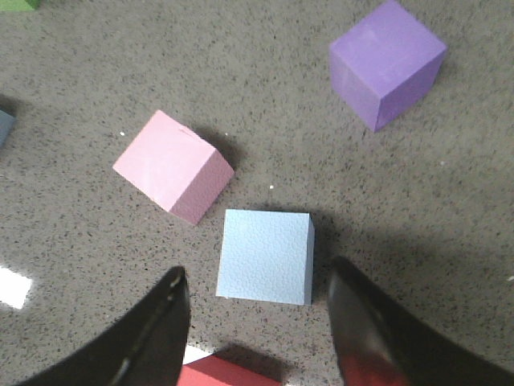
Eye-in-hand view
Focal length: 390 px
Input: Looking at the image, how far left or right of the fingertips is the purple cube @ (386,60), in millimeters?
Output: 91 to the right
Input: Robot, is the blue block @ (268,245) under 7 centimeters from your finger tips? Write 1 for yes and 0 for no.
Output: 0
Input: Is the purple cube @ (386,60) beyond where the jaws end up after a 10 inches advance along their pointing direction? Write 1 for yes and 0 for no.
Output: 0
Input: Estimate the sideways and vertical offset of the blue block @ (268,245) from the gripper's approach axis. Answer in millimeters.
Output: 5 to the right and 61 down
